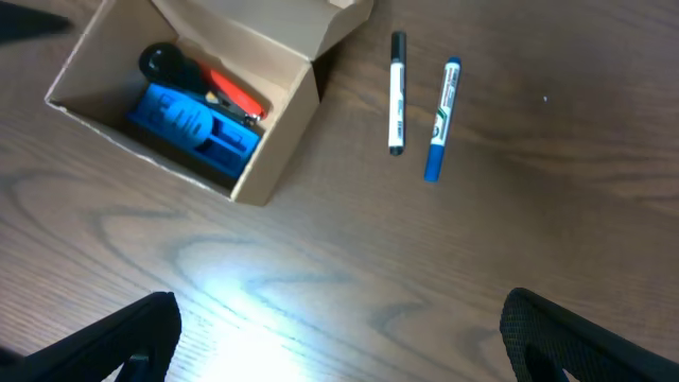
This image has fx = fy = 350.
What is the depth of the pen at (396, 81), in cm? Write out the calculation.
True span ≈ 14.2 cm
Edges: (395, 155), (398, 32)
Span in the image = sqrt((398 - 395)^2 + (155 - 32)^2) = 123 px
Distance = focal length * true span / span in the image = 350 * 14.2 / 123 = 40.4 cm
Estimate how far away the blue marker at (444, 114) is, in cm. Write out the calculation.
True span ≈ 14.0 cm
Edges: (431, 181), (455, 58)
Span in the image = sqrt((455 - 431)^2 + (181 - 58)^2) = 125 px
Distance = focal length * true span / span in the image = 350 * 14.0 / 125 = 39.2 cm
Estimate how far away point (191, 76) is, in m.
0.357
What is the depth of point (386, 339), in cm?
35.9
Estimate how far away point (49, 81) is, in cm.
40.1
